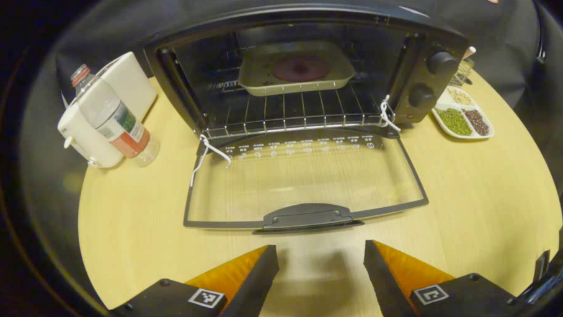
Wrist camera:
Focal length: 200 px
[request] Let me check the distance from the surface at x=175, y=249 to the surface at x=317, y=247. I need it in meters.
[reply] 0.181
[request] the surface at x=160, y=170 or the surface at x=234, y=21 nearer to camera
[reply] surface at x=234, y=21
[request] Looking from the camera, how much further away is the surface at x=243, y=35 than the surface at x=317, y=247 in meters?
[reply] 0.128
[request] please estimate depth for the surface at x=175, y=249
I need it in meters.
[reply] 0.205
[request] What's the depth of the surface at x=295, y=260 in this frame in meters?
[reply] 0.185
